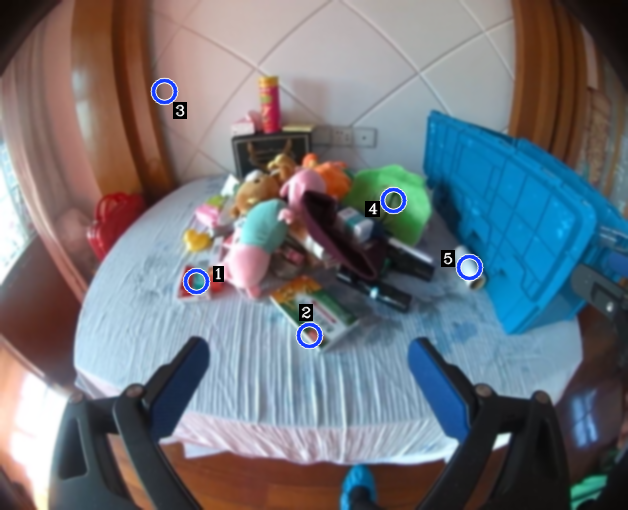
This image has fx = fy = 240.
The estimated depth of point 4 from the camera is 48.5 centimetres.
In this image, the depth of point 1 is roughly 46.3 centimetres.
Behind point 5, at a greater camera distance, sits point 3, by 22.8 centimetres.
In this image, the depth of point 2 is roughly 37.0 centimetres.
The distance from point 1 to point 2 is 26.3 centimetres.
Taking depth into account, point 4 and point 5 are 22.1 centimetres apart.
